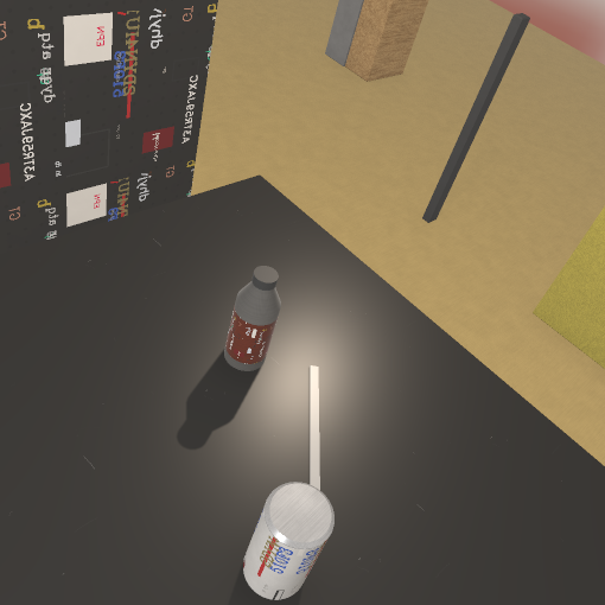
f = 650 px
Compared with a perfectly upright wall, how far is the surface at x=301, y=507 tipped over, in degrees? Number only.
90
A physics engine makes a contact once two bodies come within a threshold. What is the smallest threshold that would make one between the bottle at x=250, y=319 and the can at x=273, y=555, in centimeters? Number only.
22.9
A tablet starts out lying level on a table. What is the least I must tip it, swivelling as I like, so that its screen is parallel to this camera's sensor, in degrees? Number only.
48
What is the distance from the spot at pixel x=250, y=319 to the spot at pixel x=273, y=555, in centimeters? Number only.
29.0
